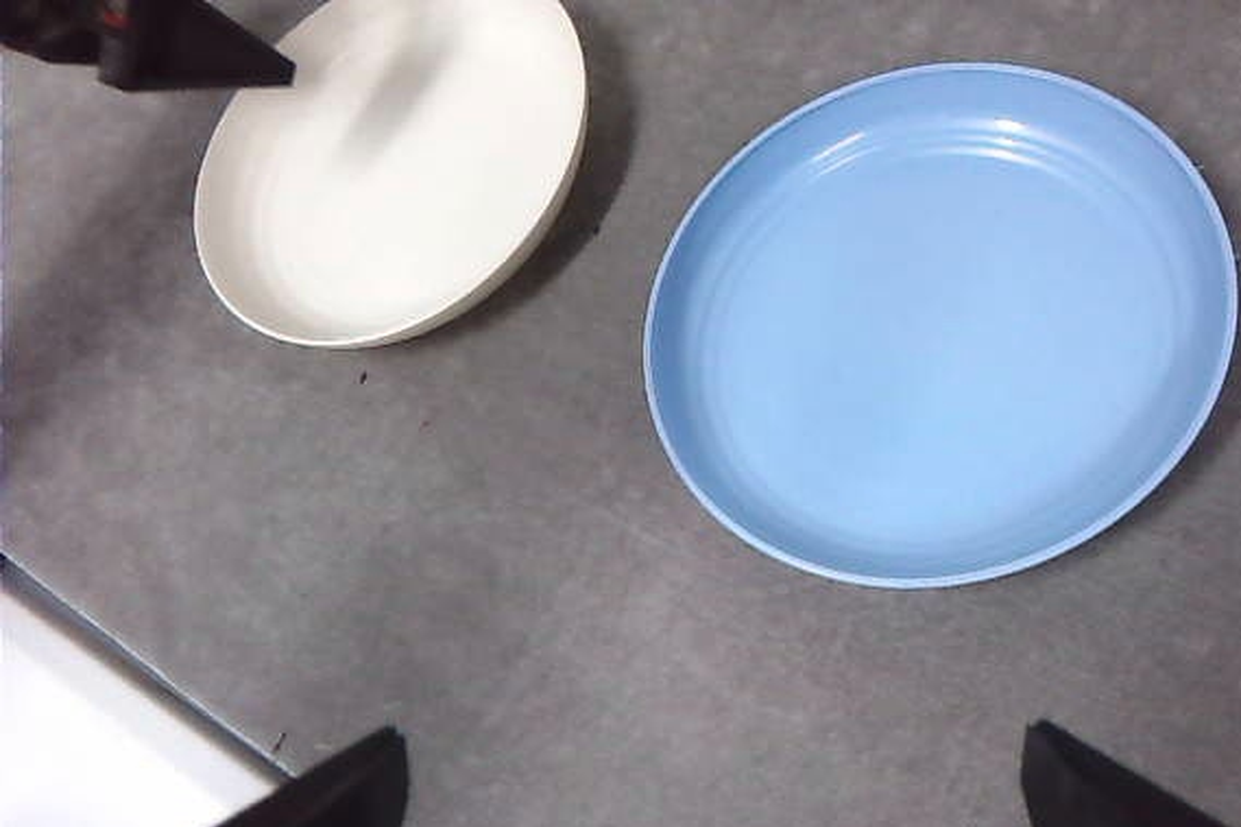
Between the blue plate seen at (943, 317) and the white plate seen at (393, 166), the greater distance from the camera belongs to the white plate.
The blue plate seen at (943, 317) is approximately twenty centimetres in width.
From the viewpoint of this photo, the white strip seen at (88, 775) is forty-one centimetres away.
